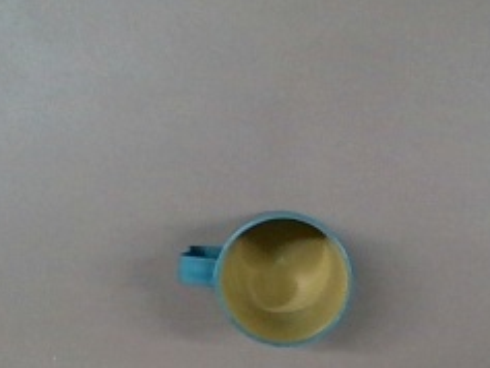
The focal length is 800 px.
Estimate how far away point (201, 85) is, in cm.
56.2
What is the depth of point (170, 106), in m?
0.564
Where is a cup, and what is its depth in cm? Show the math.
Pixel: (280, 276)
Edges: (230, 236), (337, 321)
Apparent size = √((337 - 230)² + (321 - 236)²) = 137 px
True size ≈ 9.3 cm
Distance = focal length · true size / apparent size = 800 · 9.3 / 137 = 54.3 cm
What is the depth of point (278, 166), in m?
0.569
